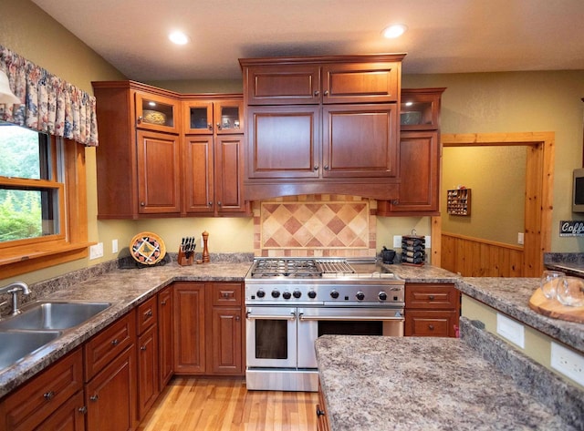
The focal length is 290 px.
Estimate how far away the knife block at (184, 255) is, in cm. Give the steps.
Opposite edges: (181, 246), (181, 266)
Physical size ≈ 18.8 cm
Apparent size = 266 − 246 = 20 px
Distance = focal length × physical size / apparent size = 290 × 18.8 / 20 = 272.6 cm
